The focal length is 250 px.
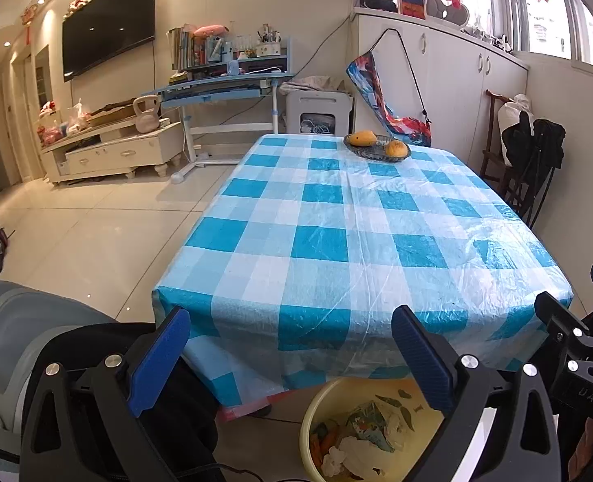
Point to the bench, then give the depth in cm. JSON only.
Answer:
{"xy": [372, 238], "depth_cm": 25.9}

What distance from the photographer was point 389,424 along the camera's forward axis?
357 mm

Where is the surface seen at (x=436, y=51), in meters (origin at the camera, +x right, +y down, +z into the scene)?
(0.763, -1.013, 0.900)

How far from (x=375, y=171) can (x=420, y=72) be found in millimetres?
1115

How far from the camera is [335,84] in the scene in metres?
1.25

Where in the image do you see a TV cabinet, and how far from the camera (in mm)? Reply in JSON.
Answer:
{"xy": [115, 152], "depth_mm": 1300}

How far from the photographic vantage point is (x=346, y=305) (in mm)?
187

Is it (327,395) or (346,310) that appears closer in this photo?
(346,310)

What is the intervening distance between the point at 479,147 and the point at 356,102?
0.84 m

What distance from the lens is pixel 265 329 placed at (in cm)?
18.7

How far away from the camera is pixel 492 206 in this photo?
1.063ft

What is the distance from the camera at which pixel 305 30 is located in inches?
43.47

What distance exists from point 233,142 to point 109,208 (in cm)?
93.8

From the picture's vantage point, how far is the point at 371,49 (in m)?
0.97

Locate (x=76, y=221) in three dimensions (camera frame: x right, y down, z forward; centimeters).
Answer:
(-131.1, -11.4, 106.3)

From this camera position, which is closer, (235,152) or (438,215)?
(438,215)

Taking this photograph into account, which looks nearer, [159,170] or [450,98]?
[450,98]

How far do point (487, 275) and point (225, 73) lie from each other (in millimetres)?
1411

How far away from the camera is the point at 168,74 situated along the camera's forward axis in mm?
1297

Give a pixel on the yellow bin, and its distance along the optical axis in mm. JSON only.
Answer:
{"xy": [376, 442], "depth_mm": 327}
